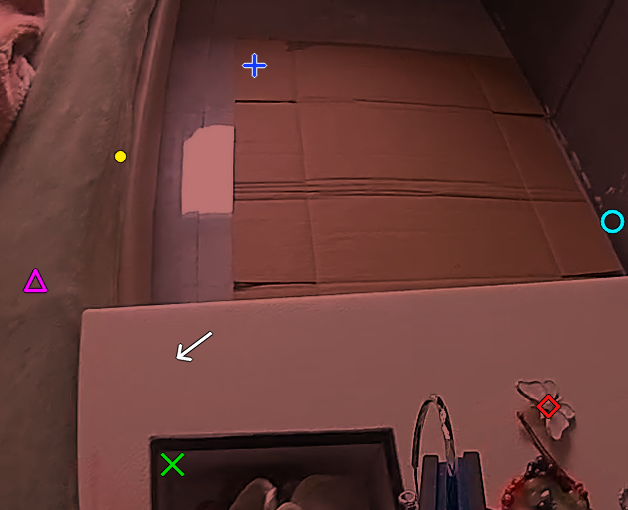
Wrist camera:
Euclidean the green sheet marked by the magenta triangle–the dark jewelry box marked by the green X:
17.1 centimeters.
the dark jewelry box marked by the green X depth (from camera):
23.8 centimeters.
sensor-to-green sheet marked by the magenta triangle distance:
34.4 centimeters.
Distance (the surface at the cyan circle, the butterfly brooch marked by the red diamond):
85.6 centimeters.
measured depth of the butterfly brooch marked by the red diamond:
31.6 centimeters.
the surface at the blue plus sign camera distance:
126.0 centimeters.
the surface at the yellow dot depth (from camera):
51.5 centimeters.
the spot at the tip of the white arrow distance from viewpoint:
32.0 centimeters.
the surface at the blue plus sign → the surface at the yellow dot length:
81.3 centimeters.
